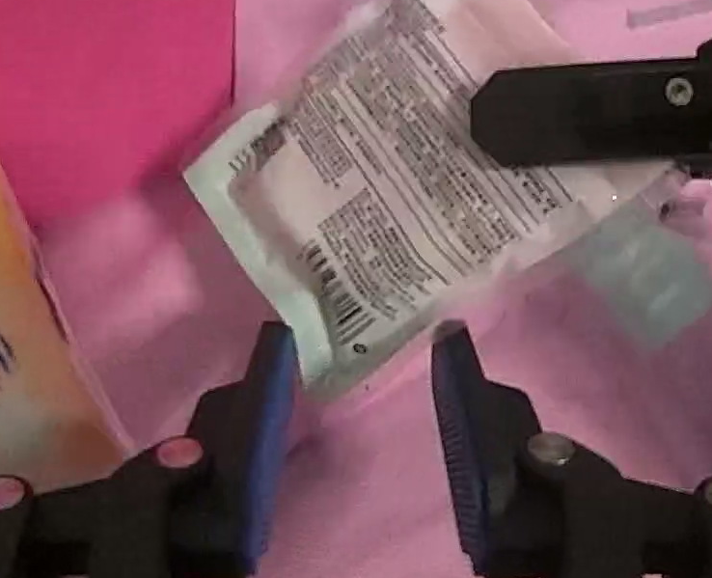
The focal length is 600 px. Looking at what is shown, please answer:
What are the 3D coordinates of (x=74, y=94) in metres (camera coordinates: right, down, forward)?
(-0.079, -0.052, 0.146)

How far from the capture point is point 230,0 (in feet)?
0.503

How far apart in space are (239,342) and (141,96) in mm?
80

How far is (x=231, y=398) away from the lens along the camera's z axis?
0.316ft

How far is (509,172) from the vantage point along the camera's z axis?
0.116 meters

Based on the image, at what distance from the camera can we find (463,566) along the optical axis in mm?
152

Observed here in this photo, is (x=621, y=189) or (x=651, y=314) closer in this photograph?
(x=621, y=189)

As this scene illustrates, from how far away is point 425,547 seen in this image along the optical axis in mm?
154

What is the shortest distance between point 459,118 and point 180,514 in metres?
0.091

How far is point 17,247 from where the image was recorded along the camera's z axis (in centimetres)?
12.4

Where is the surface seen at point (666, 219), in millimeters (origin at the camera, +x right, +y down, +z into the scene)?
(130, -25, 224)

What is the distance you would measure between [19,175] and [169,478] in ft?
0.413

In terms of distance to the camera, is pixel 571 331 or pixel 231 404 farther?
pixel 571 331

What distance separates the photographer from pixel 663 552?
0.208 ft

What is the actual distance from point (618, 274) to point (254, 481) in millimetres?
172

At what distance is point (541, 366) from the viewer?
18.6 cm

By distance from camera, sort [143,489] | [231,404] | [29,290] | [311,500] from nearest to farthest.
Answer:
[143,489] → [231,404] → [29,290] → [311,500]
